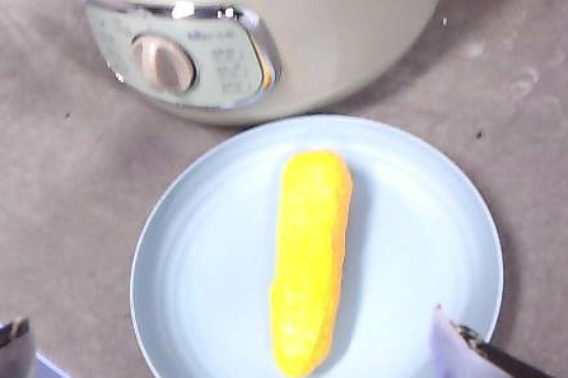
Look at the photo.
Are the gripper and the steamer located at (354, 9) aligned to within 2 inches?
No
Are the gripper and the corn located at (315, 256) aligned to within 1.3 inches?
No
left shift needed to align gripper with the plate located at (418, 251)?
No
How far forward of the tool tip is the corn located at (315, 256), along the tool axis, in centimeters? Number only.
15.8
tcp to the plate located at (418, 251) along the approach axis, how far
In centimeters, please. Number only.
17.7
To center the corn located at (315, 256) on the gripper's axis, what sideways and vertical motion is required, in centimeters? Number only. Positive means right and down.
[4.2, 5.2]
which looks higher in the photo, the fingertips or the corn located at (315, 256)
The corn located at (315, 256)
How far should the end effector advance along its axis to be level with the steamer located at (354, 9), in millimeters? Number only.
219
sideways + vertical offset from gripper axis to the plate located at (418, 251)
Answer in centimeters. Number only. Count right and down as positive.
[10.2, 5.8]
